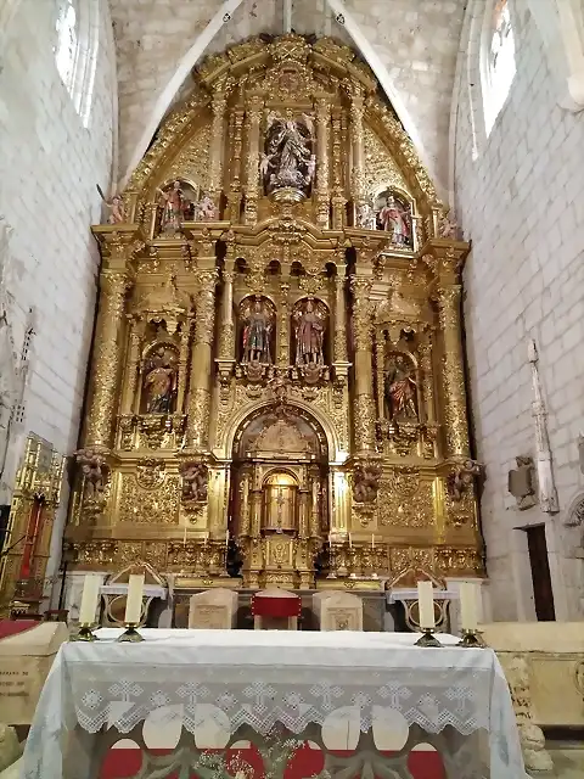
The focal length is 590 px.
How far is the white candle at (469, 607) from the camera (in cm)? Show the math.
Endpoints: (466, 582), (469, 631)
True size ≈ 28.9 cm
Apparent size = √((469 - 466)² + (631 - 582)²) = 49 px
Distance from the camera = focal length × true size / apparent size = 590 × 28.9 / 49 = 348.0 cm
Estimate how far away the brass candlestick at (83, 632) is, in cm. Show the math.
Endpoints: (69, 636), (97, 637)
True size ≈ 15.4 cm
Apparent size = √((97 - 69)² + (637 - 636)²) = 28 px
Distance from the camera = focal length × true size / apparent size = 590 × 15.4 / 28 = 324.5 cm
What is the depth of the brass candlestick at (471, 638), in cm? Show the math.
Endpoints: (457, 644), (485, 645)
True size ≈ 16.0 cm
Apparent size = √((485 - 457)² + (645 - 644)²) = 28 px
Distance from the camera = focal length × true size / apparent size = 590 × 16.0 / 28 = 337.1 cm
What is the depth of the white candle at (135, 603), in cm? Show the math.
Endpoints: (137, 574), (132, 625)
True size ≈ 31.4 cm
Apparent size = √((137 - 132)² + (625 - 574)²) = 51 px
Distance from the camera = focal length × true size / apparent size = 590 × 31.4 / 51 = 363.3 cm
